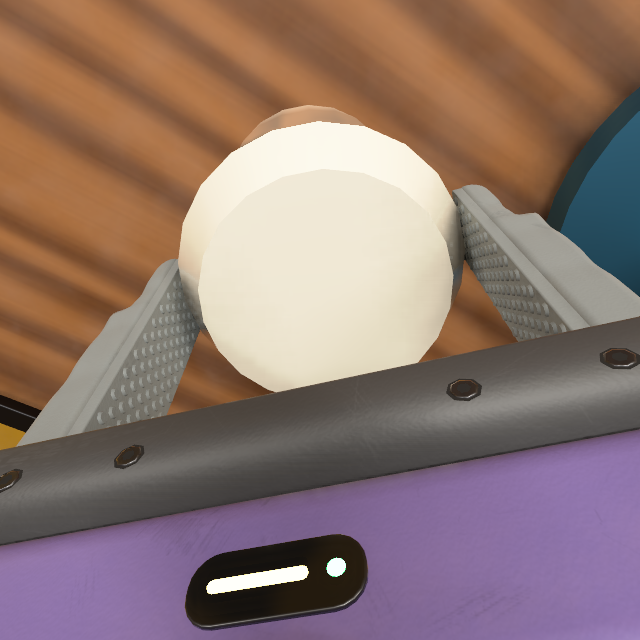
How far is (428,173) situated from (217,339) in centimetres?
8.5

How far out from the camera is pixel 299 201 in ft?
0.458

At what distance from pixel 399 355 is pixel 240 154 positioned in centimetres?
8.2

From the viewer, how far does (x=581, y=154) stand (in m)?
0.315

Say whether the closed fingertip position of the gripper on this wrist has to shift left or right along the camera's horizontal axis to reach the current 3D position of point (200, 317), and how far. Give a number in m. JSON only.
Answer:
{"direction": "left", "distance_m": 0.039}

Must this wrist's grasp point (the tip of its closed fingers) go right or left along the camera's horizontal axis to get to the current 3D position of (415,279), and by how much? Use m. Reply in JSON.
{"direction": "right", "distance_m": 0.029}

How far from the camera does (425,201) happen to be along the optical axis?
145mm

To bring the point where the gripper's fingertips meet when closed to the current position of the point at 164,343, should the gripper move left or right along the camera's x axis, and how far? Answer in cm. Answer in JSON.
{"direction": "left", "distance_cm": 4.8}

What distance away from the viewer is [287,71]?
303mm

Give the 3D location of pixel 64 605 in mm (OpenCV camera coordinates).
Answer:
(-28, 31, 54)

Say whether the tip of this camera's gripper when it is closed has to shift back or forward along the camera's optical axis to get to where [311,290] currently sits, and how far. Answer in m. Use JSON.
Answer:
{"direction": "back", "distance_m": 0.031}

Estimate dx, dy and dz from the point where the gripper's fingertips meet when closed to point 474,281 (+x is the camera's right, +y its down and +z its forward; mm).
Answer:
(118, -5, 193)

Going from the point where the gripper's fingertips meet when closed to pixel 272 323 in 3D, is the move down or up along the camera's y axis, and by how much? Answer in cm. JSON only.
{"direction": "down", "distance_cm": 2.6}

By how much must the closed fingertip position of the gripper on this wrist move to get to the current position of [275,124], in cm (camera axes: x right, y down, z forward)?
(-2.0, -5.8, 2.3)

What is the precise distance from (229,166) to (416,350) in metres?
0.084

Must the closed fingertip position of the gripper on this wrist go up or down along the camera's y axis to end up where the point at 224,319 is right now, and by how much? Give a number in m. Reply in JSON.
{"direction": "down", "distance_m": 0.025}

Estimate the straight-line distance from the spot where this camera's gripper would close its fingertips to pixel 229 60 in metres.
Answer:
0.186

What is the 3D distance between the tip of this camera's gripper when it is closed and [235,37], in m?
0.188

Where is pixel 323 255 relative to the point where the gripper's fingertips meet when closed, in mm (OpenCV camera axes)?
(0, 5, -36)

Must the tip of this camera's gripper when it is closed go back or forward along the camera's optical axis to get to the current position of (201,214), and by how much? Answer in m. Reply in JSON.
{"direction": "back", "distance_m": 0.033}
